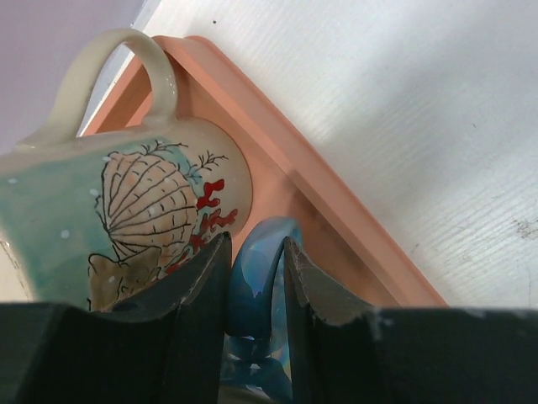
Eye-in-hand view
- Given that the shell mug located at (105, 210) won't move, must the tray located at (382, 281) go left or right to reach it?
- left
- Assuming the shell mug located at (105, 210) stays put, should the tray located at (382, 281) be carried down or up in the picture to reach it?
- up
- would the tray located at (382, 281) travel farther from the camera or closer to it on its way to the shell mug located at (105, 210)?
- closer
